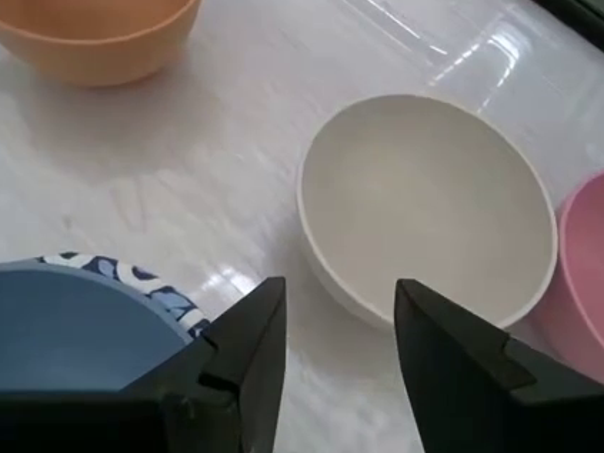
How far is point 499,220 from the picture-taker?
0.31m

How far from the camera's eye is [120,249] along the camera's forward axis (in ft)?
1.03

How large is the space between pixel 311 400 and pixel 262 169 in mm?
177

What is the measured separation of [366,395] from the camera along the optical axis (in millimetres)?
294

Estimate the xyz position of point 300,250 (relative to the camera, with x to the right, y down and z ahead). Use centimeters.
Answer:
(-0.1, 1.7, 33.8)

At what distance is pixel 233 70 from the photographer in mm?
419

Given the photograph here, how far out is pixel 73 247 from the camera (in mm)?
308

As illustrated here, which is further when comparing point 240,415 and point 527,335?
point 527,335

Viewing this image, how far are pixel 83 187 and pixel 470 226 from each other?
275mm

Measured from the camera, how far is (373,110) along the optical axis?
0.993 feet

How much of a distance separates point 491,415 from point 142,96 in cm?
38.2

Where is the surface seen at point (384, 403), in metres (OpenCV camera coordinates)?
(0.051, 0.110, 0.292)

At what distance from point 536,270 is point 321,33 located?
319mm

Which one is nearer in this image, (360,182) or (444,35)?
(360,182)

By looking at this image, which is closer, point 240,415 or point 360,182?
point 240,415

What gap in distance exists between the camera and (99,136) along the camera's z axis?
1.170ft

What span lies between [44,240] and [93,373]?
4.74 inches

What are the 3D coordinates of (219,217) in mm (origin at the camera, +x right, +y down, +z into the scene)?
(-60, -6, 340)

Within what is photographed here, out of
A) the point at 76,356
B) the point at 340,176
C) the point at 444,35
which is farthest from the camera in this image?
the point at 444,35

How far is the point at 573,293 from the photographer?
0.809ft

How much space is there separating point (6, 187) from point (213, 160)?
0.15 metres

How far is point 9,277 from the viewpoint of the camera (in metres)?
0.20

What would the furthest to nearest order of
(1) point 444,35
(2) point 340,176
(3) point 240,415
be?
(1) point 444,35
(2) point 340,176
(3) point 240,415
